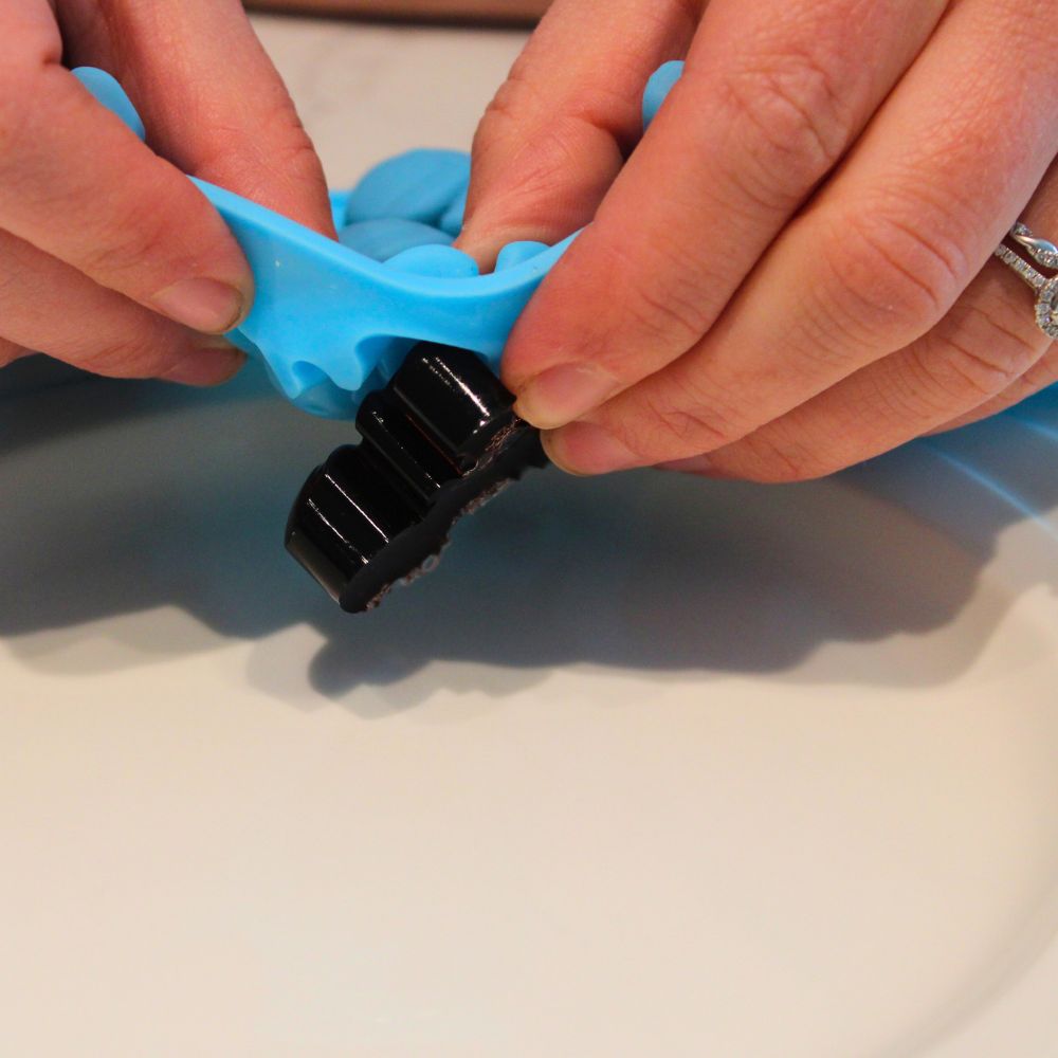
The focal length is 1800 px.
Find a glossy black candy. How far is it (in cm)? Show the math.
Location: (408, 475)
Endpoints: (317, 579), (495, 378)
Apparent size = √((495 − 317)² + (579 − 378)²) = 268 px
Physical size ≈ 3.2 cm
Distance = focal length × physical size / apparent size = 1800 × 3.2 / 268 = 21.5 cm
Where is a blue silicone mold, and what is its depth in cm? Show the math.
Location: (370, 270)
Endpoints: (256, 278), (565, 249)
Apparent size = √((565 − 256)² + (278 − 249)²) = 310 px
Physical size ≈ 3.5 cm
Distance = focal length × physical size / apparent size = 1800 × 3.5 / 310 = 20.3 cm
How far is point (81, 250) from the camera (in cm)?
19.8
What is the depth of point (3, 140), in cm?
18.7
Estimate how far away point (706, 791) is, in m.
0.214
